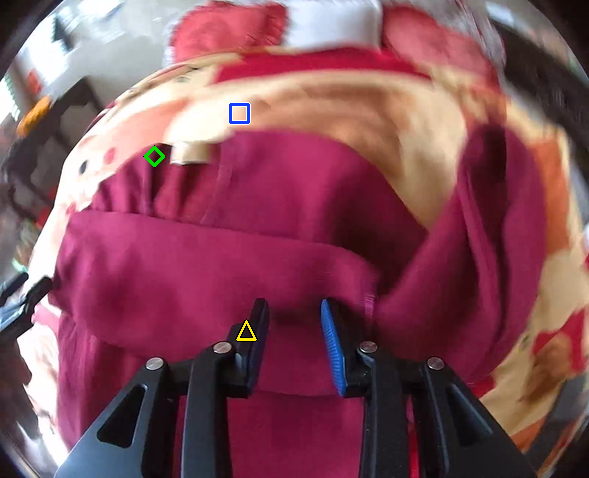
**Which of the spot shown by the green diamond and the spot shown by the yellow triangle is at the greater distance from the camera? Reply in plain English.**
The farther one is the spot shown by the green diamond.

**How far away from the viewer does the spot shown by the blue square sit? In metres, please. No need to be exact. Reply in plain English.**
About 0.17 metres from the camera.

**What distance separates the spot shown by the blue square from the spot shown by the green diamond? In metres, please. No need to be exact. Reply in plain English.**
roughly 0.09 metres

